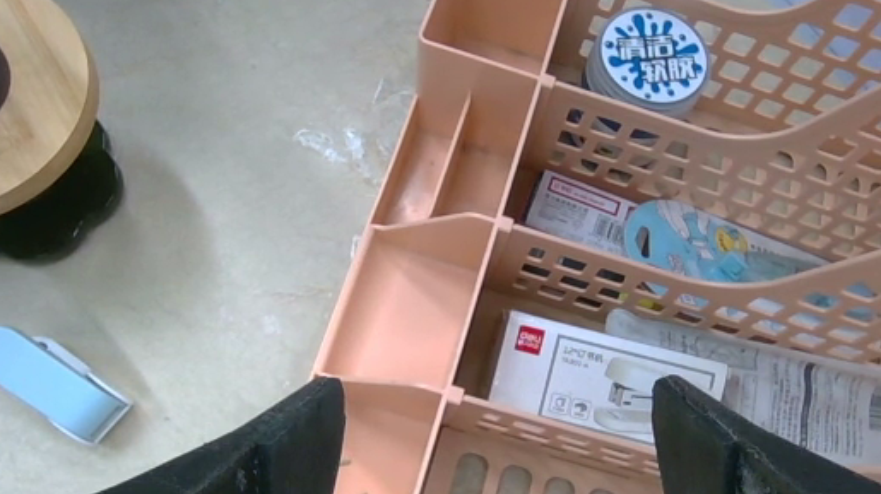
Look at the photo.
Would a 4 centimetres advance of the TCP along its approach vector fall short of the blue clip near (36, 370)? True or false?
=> True
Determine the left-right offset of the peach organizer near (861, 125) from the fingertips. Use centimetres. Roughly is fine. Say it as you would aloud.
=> Sixteen centimetres to the right
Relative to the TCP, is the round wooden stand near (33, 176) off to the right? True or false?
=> False
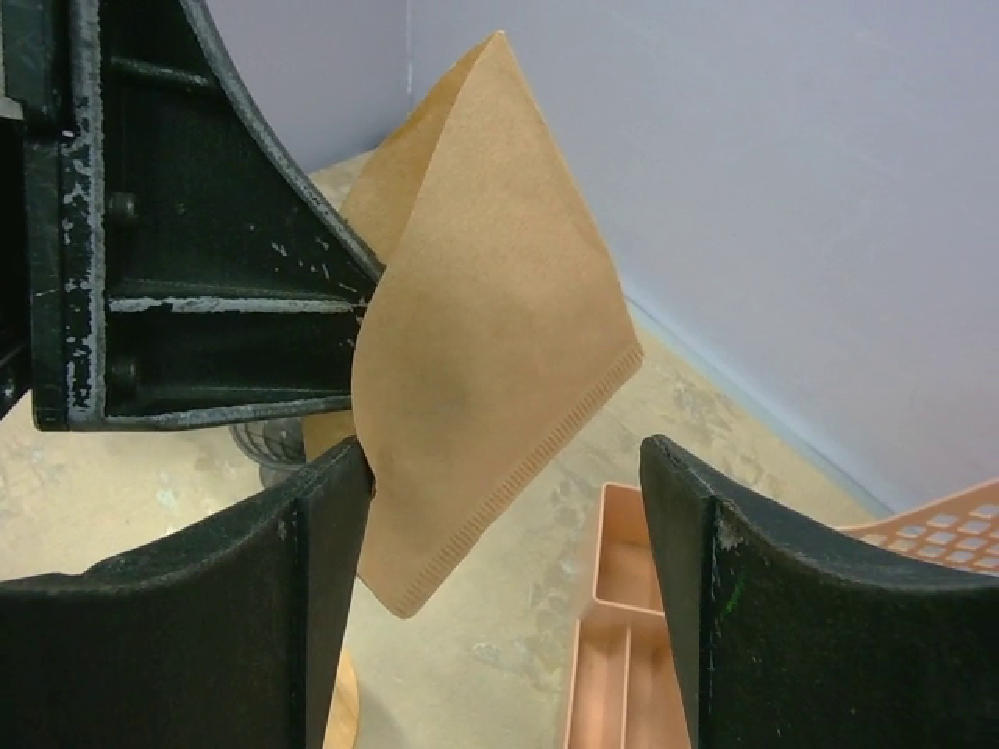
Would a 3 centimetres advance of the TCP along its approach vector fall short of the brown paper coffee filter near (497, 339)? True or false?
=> False
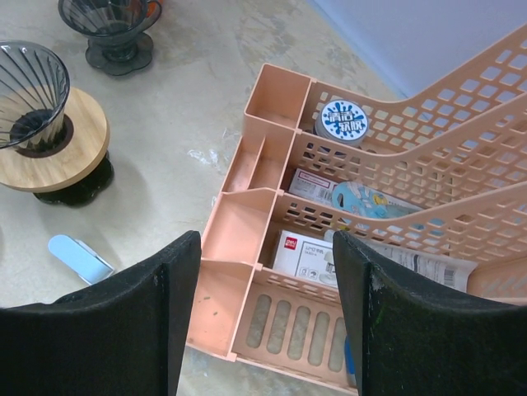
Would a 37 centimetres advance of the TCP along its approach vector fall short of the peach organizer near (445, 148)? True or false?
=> False
